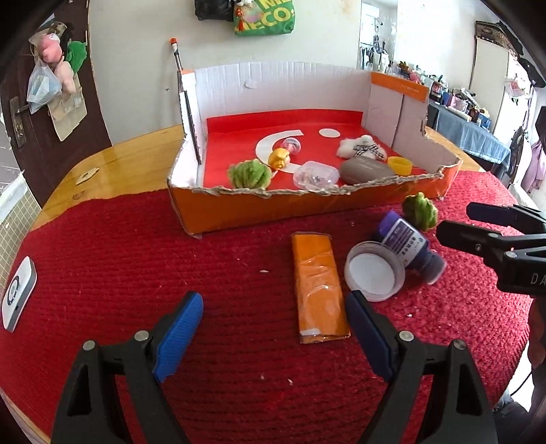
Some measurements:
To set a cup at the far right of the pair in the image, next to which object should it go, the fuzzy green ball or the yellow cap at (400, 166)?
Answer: The yellow cap.
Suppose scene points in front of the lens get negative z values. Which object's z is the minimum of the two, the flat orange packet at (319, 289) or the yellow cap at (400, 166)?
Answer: The yellow cap.
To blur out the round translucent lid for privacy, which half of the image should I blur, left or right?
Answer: Right.
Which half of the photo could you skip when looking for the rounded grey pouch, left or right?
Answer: Left.
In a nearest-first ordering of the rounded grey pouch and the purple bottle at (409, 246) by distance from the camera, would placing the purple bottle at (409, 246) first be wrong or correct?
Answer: Correct.
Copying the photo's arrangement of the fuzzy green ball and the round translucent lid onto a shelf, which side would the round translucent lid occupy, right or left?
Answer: Right.
